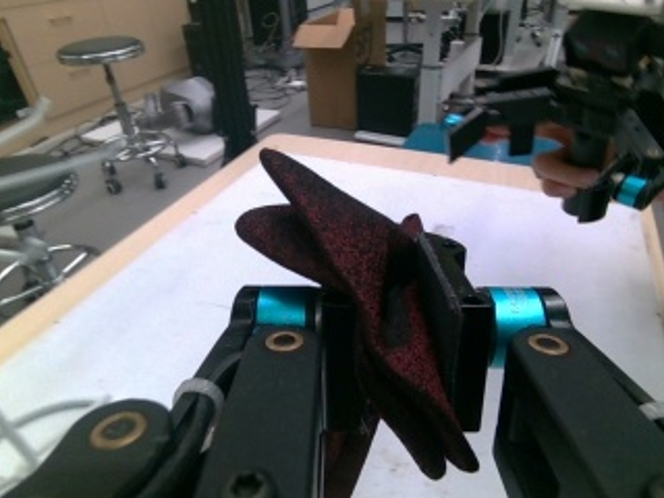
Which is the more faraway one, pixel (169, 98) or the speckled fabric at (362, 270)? pixel (169, 98)
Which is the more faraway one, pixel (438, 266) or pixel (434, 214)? pixel (434, 214)
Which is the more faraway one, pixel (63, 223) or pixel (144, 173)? pixel (144, 173)
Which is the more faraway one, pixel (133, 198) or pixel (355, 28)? pixel (355, 28)
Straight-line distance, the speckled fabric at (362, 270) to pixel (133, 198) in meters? 2.10
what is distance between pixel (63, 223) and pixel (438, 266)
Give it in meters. 2.08
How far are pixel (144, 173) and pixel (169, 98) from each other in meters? 0.46
